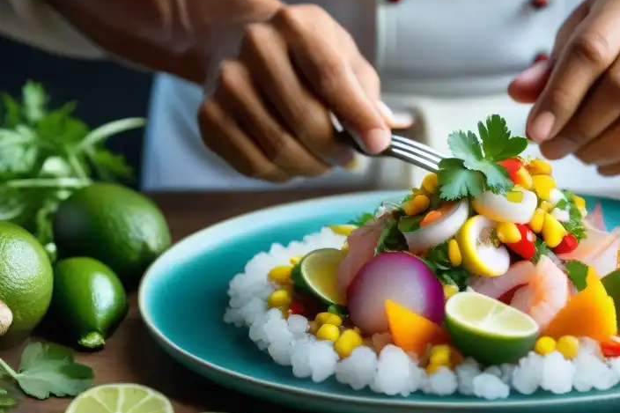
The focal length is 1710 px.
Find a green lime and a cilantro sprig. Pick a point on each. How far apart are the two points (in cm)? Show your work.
Green lime: pixel (112, 230), depth: about 90.4 cm
Cilantro sprig: pixel (479, 160), depth: about 81.8 cm
Gap in the image plane: about 19.6 cm
Depth gap = 90.4 - 81.8 = 8.6 cm
Distance = sqrt(gap in the image plane^2 + depth gap^2) = sqrt(19.6^2 + 8.6^2) = 21.4 cm
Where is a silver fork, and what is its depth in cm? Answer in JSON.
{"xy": [399, 150], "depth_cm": 89.6}
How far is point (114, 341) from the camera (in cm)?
83.2
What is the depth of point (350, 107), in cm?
88.1
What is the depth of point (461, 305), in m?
0.76
